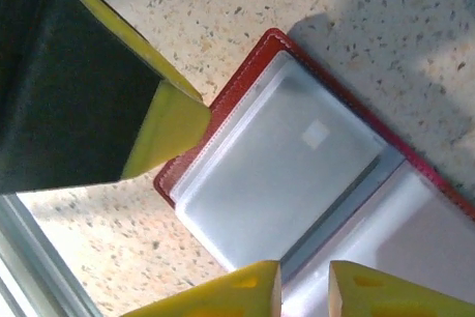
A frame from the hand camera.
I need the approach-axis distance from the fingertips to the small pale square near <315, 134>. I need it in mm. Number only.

85

